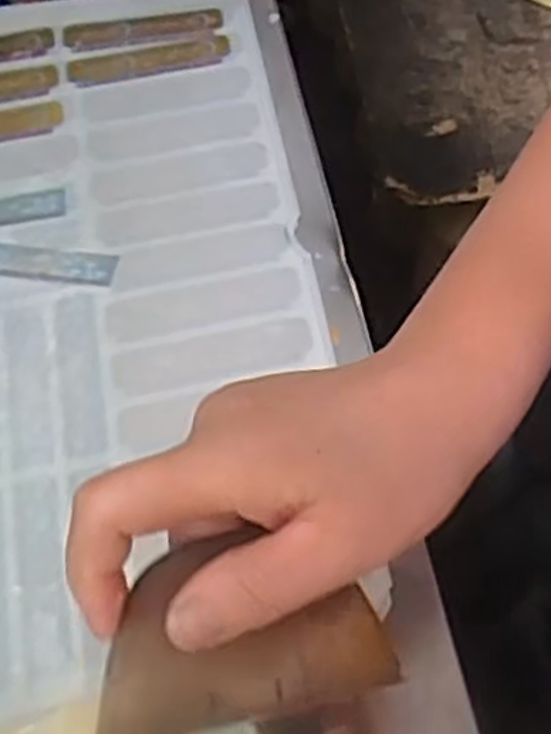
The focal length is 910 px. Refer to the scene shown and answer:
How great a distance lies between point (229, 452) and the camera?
0.897 ft

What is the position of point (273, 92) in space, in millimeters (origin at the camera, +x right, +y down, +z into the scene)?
(-1, -158, 519)

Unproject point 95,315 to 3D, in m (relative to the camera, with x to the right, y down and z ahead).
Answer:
(-0.086, -0.026, 0.461)

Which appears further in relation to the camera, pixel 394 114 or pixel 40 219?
pixel 394 114

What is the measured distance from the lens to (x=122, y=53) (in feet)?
1.782

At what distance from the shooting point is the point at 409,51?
89.0 centimetres

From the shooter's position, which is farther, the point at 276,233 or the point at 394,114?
the point at 394,114

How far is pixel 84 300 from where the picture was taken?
1.529ft

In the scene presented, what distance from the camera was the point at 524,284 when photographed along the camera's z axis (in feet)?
1.026

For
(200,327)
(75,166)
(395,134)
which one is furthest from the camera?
(395,134)

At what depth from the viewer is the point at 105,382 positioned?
1.467 feet

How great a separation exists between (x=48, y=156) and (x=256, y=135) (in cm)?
11.2

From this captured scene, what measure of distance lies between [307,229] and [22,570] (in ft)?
0.689

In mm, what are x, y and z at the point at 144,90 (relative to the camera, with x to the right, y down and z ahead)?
(-74, -160, 530)

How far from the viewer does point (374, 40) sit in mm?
905

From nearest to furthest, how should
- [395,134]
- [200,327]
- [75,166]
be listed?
[200,327], [75,166], [395,134]

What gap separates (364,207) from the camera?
3.494 feet

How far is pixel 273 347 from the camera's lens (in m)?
0.447

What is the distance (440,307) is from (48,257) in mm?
240

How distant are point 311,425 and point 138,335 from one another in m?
0.196

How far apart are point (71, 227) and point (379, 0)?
0.568 metres

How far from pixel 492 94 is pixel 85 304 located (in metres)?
0.535

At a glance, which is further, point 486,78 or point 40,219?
point 486,78
